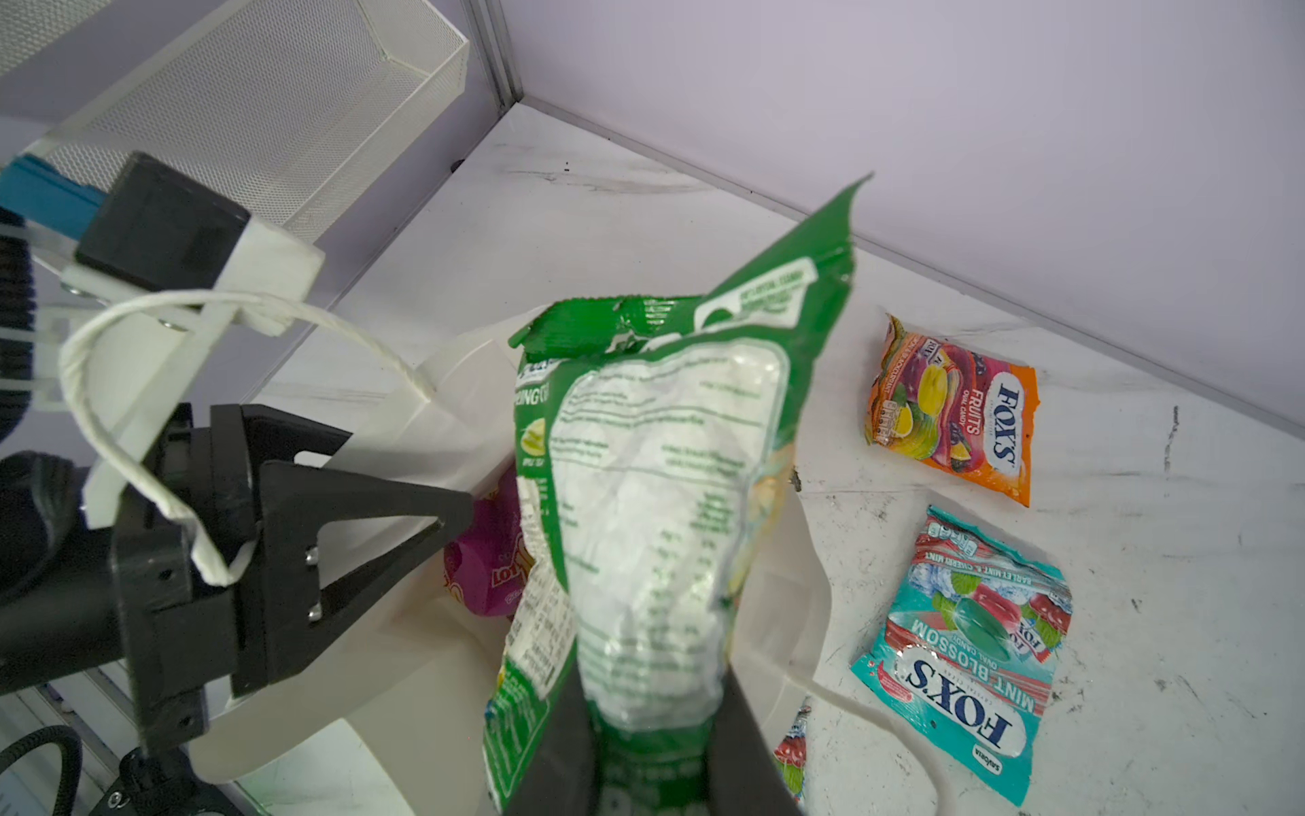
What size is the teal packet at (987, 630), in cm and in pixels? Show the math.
Physical span ≈ 16.6 cm
Edges: (933, 742), (1024, 555)
Span in pixels = √((1024 - 933)² + (742 - 555)²) = 208 px
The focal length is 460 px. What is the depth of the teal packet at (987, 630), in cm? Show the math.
Distance = focal length · physical span / span in pixels = 460 · 16.6 / 208 = 36.7 cm
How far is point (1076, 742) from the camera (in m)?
0.360
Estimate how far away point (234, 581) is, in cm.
13.3
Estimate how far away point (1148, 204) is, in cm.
38.4
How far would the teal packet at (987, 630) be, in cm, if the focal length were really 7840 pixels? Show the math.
Distance = focal length · physical span / span in pixels = 7840 · 16.6 / 208 = 625.7 cm
